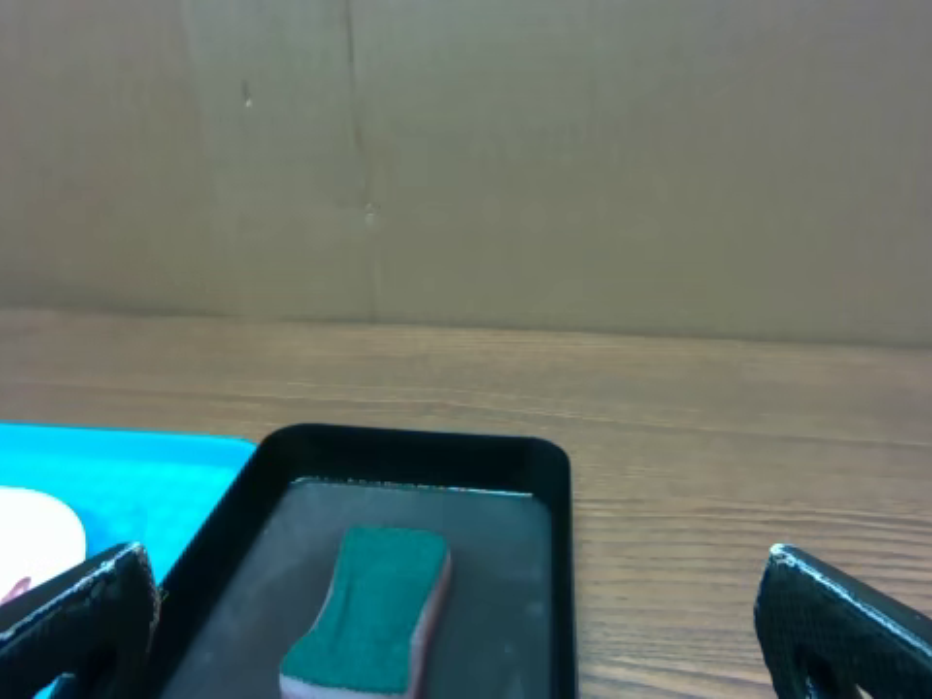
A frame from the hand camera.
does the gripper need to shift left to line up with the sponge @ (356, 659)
yes
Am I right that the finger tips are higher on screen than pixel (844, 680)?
yes
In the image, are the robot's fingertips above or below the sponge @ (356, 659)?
above
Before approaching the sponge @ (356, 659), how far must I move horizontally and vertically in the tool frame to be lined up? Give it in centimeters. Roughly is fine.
left by 4 / down by 15
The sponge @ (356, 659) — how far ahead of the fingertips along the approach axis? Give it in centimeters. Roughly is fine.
11
